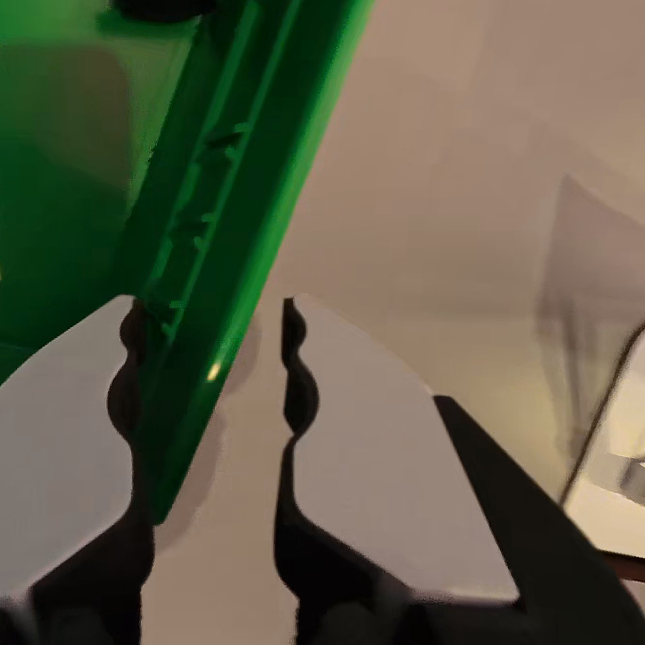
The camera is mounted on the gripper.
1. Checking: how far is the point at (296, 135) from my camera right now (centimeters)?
11.1 centimeters
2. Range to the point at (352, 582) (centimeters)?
6.9 centimeters
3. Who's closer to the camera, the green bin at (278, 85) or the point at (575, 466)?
the green bin at (278, 85)
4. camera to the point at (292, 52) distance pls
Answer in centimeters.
12.3 centimeters
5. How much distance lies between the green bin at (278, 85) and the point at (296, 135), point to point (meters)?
0.021 meters
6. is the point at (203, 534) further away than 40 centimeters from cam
no
